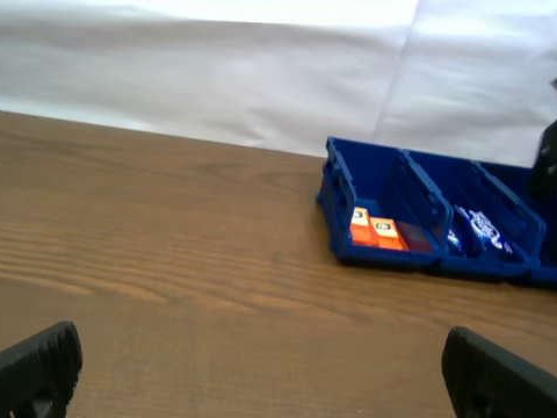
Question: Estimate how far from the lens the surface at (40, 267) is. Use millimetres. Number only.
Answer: 313

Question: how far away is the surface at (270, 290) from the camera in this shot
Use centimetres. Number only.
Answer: 34.7

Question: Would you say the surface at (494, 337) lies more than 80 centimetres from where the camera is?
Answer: No.

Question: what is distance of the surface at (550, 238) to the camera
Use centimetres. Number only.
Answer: 47.0

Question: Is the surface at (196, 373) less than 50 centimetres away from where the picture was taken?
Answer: Yes.

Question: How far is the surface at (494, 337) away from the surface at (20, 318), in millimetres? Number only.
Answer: 402

